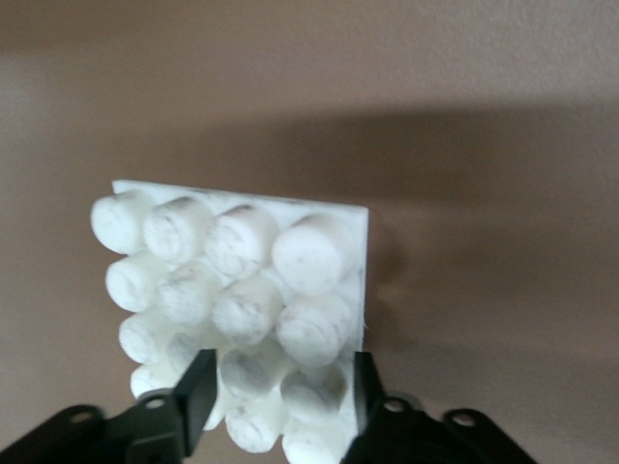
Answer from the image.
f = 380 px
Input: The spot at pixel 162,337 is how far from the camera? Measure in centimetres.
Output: around 17.4 cm
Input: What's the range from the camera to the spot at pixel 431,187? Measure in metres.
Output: around 0.130 m
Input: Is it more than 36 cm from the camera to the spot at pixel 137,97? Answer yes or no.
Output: no
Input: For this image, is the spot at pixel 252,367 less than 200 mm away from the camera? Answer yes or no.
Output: yes
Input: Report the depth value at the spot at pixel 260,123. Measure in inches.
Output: around 5.8 in
